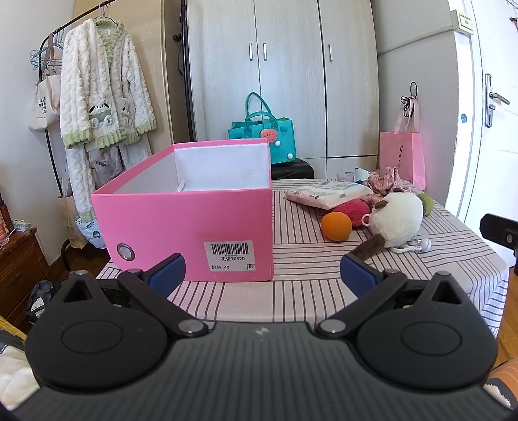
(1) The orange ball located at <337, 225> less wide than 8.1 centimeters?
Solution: Yes
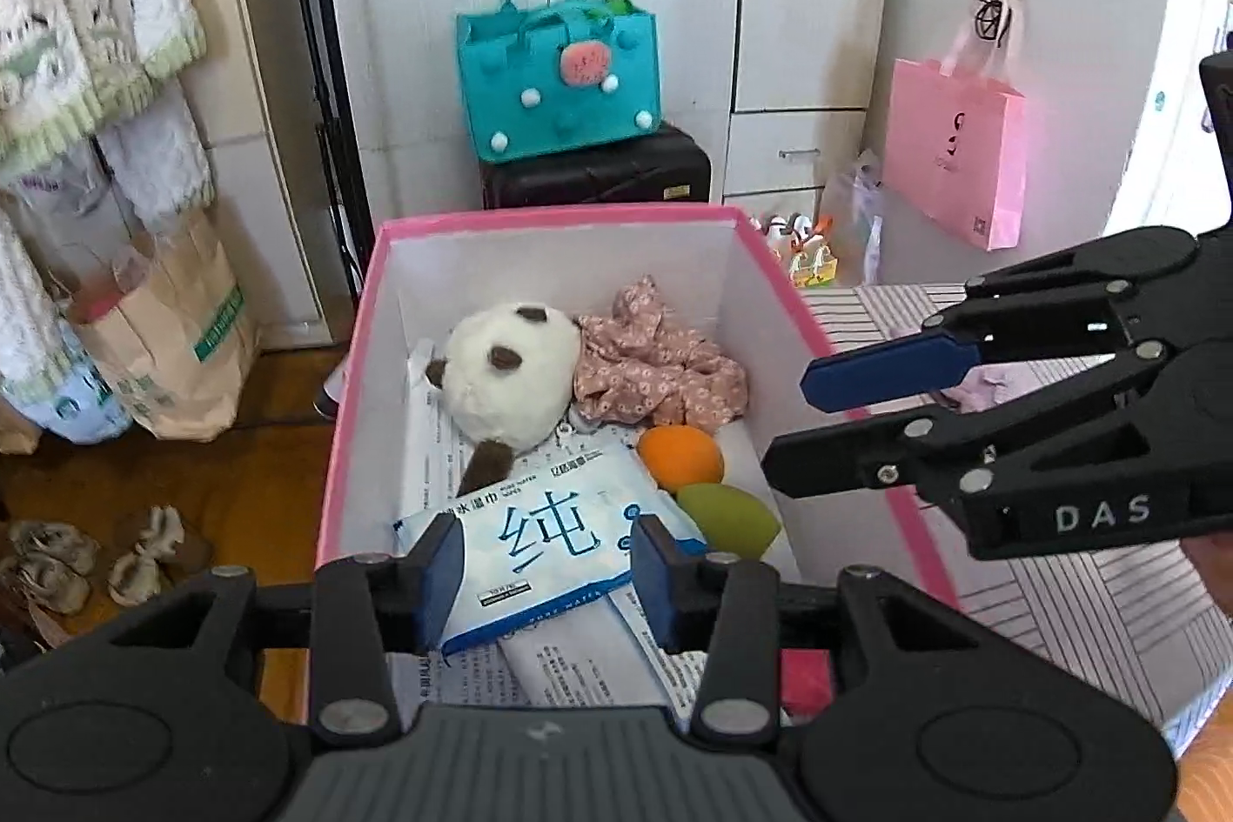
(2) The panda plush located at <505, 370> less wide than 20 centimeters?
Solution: Yes
